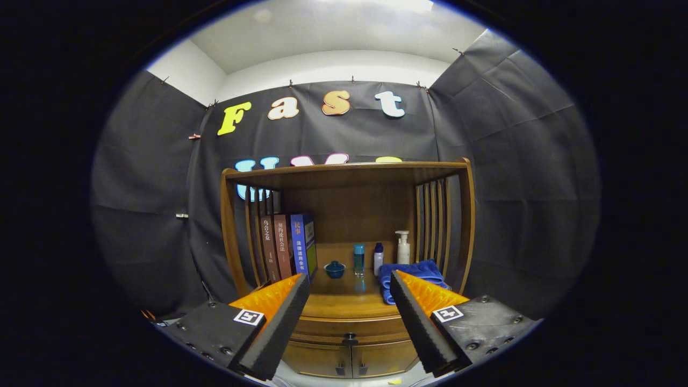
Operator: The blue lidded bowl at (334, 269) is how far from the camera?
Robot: 55.1 centimeters
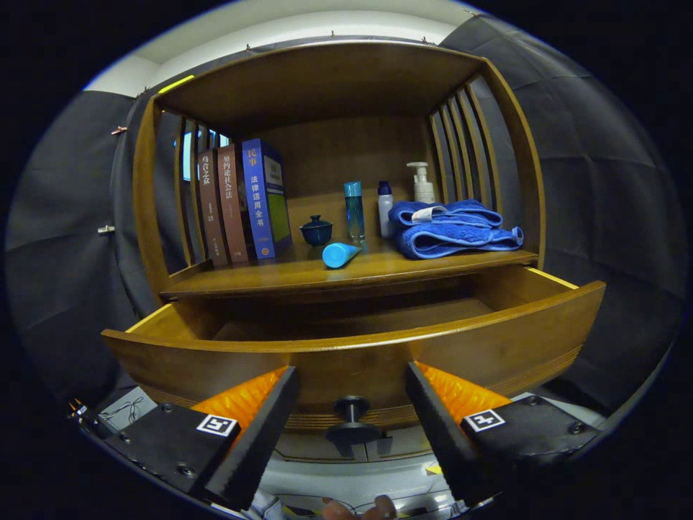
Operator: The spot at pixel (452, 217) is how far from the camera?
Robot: 30.1 centimeters
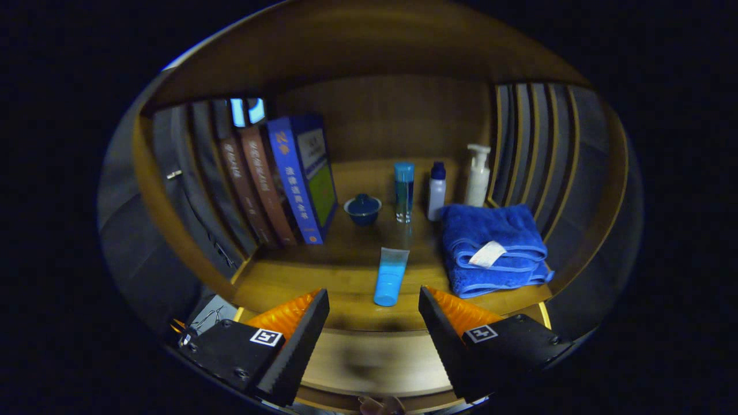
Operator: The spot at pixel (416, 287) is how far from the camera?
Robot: 25.2 centimeters
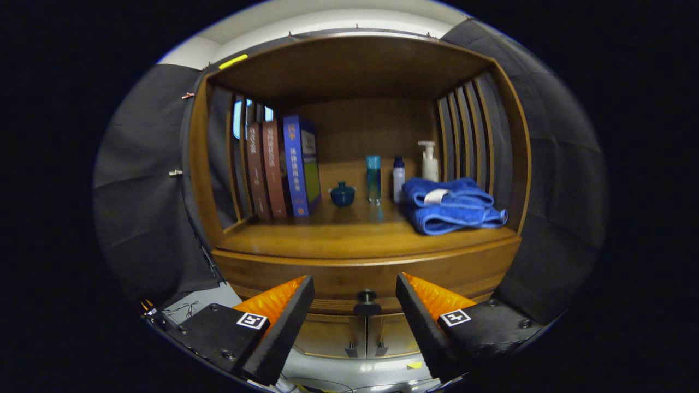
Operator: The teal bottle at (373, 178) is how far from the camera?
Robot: 45.7 centimeters
